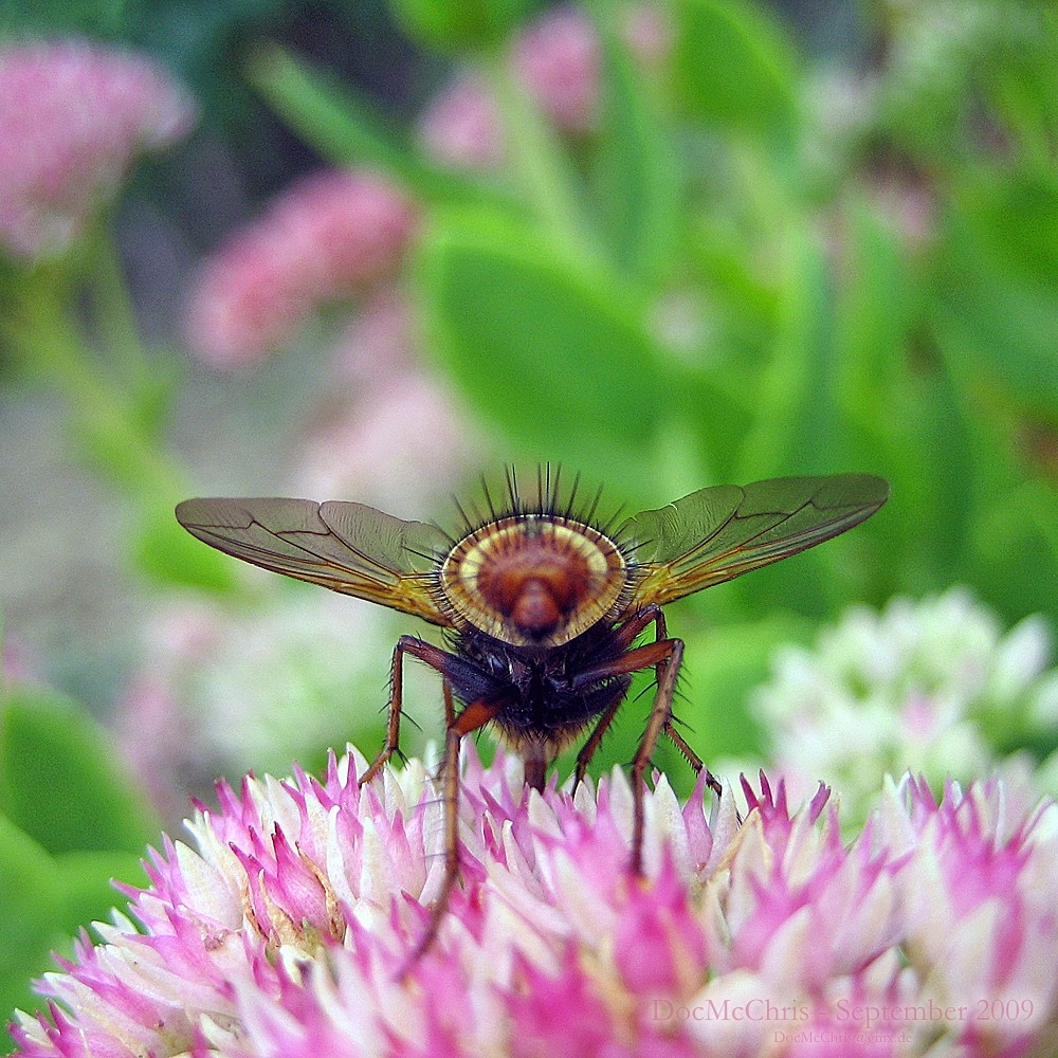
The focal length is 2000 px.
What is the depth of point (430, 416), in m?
0.28
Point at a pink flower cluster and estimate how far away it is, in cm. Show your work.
Pixel: (297, 263)
Endpoints: (192, 342), (397, 189)
Size in the image = sqrt((397 - 192)**2 + (342 - 189)**2) = 256 px
True size ~ 4.0 cm
Distance = focal length * true size / size in the image = 2000 * 4.0 / 256 = 31.2 cm
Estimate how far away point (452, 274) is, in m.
0.22
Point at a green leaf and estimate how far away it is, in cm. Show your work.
Pixel: (635, 169)
Endpoints: (607, 21), (650, 286)
Size in the image = sqrt((650 - 607)**2 + (286 - 21)**2) = 268 px
True size ~ 3.4 cm
Distance = focal length * true size / size in the image = 2000 * 3.4 / 268 = 25.4 cm
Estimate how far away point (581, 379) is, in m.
0.22
